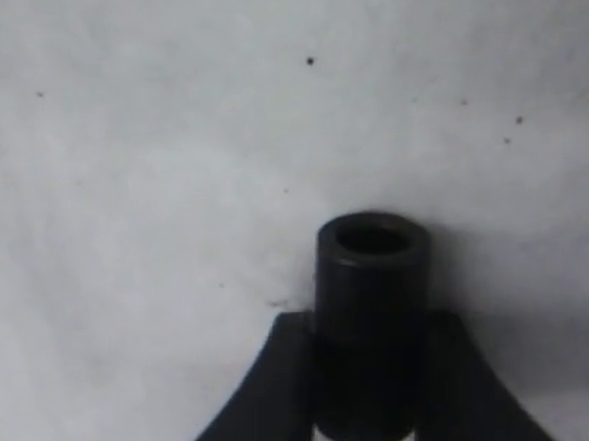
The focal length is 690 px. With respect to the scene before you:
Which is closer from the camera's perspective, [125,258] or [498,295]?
[498,295]

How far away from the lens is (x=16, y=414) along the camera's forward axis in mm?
170

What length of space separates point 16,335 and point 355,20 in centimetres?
10.3

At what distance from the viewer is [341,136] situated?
112mm

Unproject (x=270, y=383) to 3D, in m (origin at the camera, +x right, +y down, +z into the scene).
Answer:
(-0.003, 0.021, 0.091)

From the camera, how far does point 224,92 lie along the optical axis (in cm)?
11.6

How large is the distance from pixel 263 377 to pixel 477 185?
44 millimetres

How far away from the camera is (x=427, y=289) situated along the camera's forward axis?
0.11 meters

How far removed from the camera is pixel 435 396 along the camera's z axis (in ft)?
0.29

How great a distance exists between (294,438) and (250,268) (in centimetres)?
5.3

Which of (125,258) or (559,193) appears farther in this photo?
(125,258)

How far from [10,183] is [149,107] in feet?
0.12

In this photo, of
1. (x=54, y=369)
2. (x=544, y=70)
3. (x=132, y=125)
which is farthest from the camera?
(x=54, y=369)

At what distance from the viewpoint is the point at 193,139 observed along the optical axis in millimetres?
122

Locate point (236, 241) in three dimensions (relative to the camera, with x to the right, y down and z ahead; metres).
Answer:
(-0.010, 0.004, 0.128)

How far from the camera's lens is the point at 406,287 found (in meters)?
0.10

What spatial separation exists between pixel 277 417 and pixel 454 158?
0.05 meters

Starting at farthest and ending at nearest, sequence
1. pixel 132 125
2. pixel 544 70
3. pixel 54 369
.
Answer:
pixel 54 369, pixel 132 125, pixel 544 70

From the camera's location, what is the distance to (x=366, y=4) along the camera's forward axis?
102 millimetres

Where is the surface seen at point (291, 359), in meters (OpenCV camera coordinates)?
(0.000, 0.019, 0.097)

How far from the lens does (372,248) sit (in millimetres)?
111

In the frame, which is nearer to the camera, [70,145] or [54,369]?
[70,145]

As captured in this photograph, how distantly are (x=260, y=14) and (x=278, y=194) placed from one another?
0.03 meters
